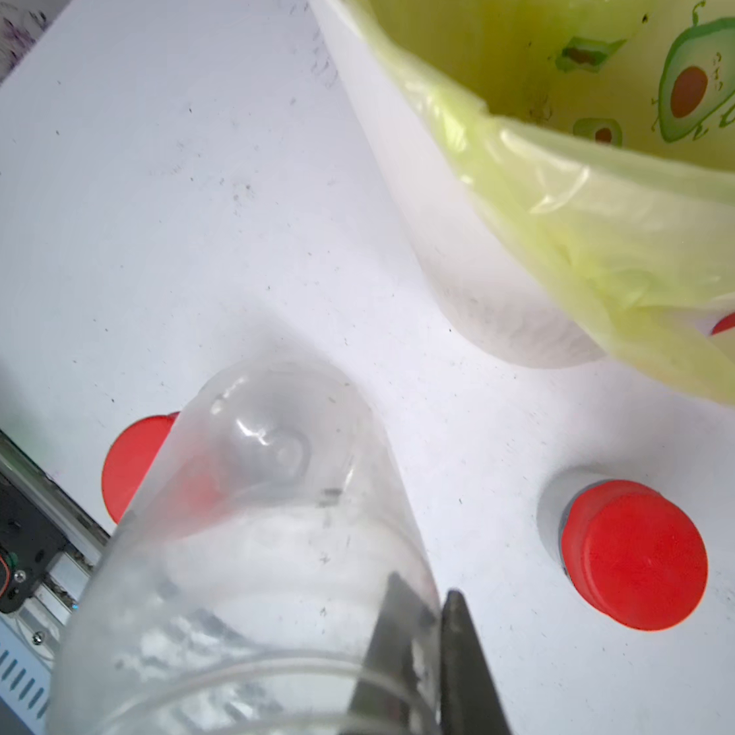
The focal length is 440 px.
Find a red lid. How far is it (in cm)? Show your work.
Position in the image: (633, 551)
Edge pixels: (597, 607), (671, 503)
Span in the image = √((671 - 597)² + (607 - 503)²) = 128 px
True span ≈ 6.4 cm
Distance = focal length · true span / span in the image = 440 · 6.4 / 128 = 22.0 cm
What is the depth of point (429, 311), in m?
0.395
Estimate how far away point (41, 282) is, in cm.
42.6
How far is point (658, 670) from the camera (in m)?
0.340
